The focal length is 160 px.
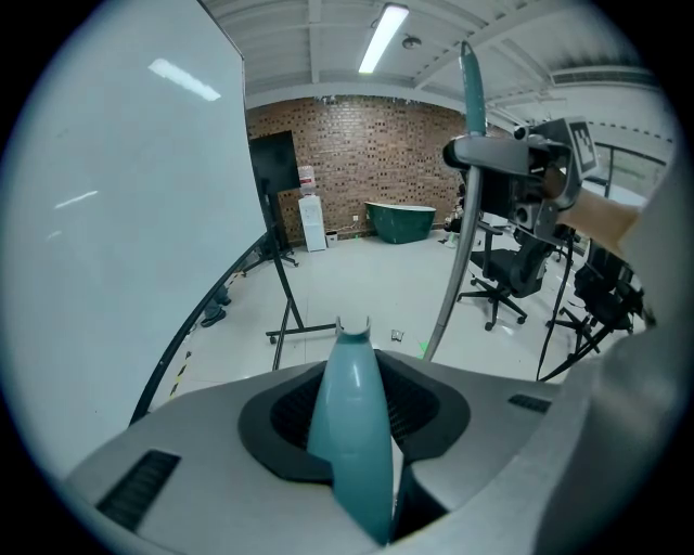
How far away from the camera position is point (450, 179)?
2.535 metres

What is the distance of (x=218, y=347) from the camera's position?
1038mm

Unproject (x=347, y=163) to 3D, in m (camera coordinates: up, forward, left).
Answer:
(1.715, 2.224, 0.004)

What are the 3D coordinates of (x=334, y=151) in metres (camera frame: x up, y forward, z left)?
(1.854, 2.103, 0.199)

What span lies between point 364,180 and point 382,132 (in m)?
0.831

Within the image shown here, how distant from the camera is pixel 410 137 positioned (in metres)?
2.106

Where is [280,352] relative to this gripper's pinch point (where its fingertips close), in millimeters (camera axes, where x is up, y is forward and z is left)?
(-290, 529, 301)

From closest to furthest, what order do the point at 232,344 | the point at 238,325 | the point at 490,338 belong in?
the point at 490,338, the point at 232,344, the point at 238,325

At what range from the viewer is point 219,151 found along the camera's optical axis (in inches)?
12.65

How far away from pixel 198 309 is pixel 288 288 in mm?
652

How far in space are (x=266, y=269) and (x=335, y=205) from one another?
1471 mm

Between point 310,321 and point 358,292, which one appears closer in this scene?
point 310,321

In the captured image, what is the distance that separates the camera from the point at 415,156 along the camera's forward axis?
228.1cm

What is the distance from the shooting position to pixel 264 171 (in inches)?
61.79

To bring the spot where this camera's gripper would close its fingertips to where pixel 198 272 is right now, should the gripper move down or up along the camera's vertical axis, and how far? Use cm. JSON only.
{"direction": "up", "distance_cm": 5.7}

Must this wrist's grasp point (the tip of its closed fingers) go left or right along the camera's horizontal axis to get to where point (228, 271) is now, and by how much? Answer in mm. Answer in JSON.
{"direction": "left", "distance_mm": 331}

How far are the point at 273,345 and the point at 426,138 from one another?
3569 mm

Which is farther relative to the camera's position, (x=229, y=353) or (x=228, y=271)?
(x=229, y=353)

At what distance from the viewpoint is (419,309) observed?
49.93 inches

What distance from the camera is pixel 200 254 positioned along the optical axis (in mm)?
280

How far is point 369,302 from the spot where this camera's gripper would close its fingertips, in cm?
131.9

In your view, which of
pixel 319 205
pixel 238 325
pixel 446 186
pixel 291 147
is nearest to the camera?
pixel 238 325

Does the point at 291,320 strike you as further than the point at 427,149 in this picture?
No

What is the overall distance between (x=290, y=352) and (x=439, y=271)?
5.616 feet

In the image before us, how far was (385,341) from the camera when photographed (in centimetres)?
104.9

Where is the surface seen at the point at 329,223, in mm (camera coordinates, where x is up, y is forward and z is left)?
(854, 2671, 316)

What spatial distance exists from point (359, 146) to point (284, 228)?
1.763m
